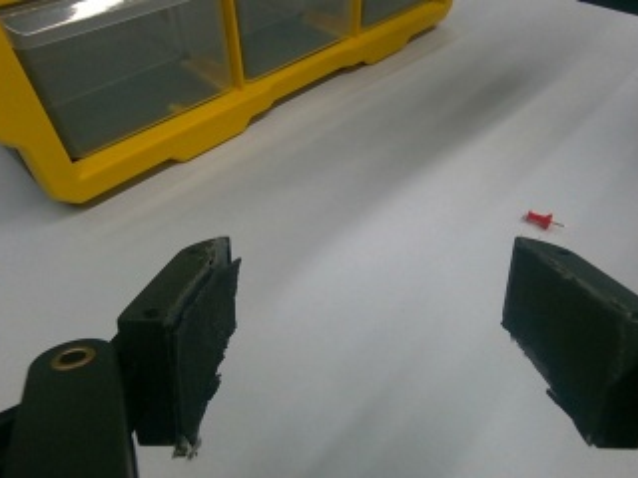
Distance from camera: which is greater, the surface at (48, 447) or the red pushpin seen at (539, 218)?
The red pushpin seen at (539, 218)
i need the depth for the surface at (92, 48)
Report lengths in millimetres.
219 mm
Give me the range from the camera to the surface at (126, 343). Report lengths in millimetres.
70 mm
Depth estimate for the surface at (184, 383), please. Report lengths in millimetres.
72 mm
